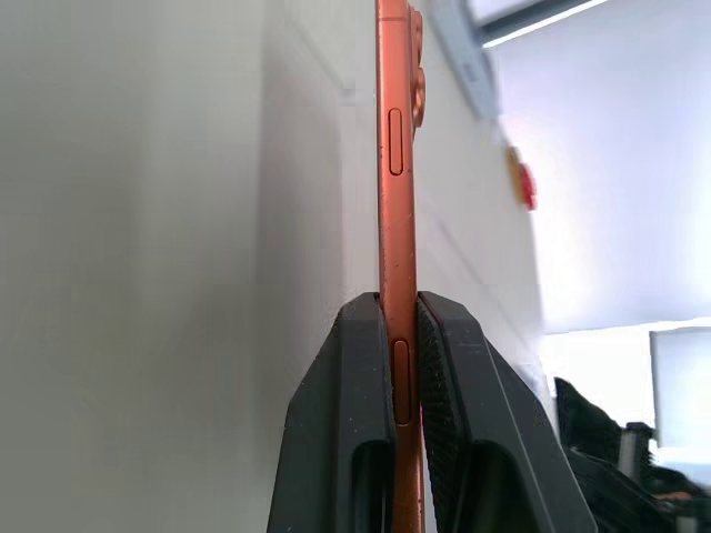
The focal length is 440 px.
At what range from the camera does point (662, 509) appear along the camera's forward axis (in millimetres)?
189

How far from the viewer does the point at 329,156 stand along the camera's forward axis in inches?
8.52

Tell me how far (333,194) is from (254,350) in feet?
0.32

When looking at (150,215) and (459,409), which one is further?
(150,215)

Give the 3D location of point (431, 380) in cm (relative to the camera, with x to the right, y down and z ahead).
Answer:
(1.3, 1.9, 7.4)

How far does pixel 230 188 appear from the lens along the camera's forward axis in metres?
0.15

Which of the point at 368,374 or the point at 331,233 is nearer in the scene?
the point at 368,374

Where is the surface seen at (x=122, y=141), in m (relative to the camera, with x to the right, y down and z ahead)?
(-0.063, -0.034, 0.117)

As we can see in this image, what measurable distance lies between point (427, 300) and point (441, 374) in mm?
23

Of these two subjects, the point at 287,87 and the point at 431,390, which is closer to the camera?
the point at 431,390

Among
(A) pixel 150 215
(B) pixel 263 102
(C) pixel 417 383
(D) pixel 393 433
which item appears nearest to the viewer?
(D) pixel 393 433

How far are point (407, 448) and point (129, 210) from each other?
9.0 centimetres

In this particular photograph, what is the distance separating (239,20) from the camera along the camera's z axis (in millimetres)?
174

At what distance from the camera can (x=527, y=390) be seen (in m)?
0.07

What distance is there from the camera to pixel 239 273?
143 millimetres

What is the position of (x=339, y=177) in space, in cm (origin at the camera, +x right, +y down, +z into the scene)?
(-0.8, -4.6, 22.1)

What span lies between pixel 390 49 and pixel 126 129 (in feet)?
0.24

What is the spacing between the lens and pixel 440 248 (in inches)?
13.53

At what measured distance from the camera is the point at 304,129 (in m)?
0.20

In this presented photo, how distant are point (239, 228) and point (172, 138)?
0.04 metres

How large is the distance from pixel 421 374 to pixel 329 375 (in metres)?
0.02

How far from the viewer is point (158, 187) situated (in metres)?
0.12

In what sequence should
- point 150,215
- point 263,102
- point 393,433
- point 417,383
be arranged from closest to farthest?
point 393,433 → point 417,383 → point 150,215 → point 263,102
